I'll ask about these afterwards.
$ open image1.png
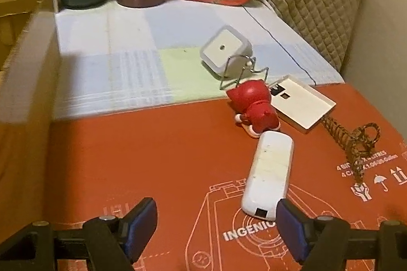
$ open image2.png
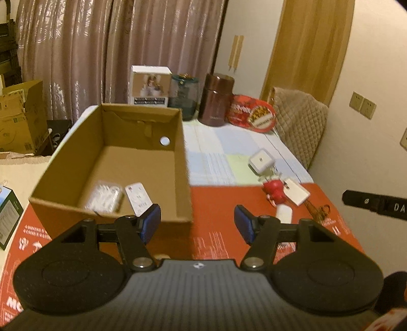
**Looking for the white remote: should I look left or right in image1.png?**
right

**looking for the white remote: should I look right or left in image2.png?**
left

